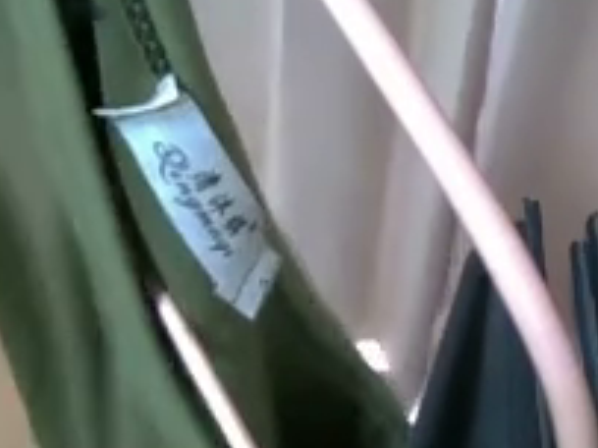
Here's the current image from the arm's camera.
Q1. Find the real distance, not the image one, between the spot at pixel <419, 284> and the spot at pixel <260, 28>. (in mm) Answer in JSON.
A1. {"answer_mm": 328}

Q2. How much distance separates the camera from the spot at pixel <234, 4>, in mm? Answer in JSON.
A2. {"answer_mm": 945}

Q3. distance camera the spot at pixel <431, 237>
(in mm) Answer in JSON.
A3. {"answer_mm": 1009}

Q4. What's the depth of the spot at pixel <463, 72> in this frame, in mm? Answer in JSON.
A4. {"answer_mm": 826}

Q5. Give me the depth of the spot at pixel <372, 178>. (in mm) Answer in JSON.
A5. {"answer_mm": 989}

